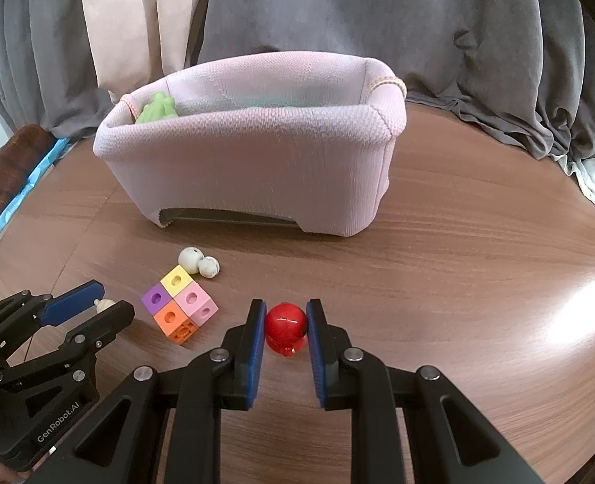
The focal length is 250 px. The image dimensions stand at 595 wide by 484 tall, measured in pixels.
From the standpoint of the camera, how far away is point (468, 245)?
0.614 ft

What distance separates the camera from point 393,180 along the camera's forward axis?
0.793ft

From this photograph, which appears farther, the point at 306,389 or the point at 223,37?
the point at 223,37

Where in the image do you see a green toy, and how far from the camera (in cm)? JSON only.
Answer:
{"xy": [156, 108], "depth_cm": 16.5}

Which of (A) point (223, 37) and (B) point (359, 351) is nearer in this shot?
(B) point (359, 351)

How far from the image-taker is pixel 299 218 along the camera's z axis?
17.8cm

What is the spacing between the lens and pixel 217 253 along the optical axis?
0.194 metres

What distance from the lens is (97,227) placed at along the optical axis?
0.731 ft

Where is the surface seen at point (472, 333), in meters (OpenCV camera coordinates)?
(0.127, 0.066, 0.141)

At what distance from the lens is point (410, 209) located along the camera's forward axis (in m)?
0.216

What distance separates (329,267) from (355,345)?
61mm

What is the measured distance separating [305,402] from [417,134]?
0.349 m

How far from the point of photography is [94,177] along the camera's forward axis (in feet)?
0.970

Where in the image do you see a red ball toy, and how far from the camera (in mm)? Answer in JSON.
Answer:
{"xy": [287, 328], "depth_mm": 100}

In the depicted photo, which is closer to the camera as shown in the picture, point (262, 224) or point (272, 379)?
point (272, 379)

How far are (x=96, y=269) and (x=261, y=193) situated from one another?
185mm

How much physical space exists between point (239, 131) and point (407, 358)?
0.539 ft

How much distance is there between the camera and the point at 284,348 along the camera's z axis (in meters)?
0.111

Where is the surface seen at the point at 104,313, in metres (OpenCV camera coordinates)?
(-0.117, 0.044, 0.116)
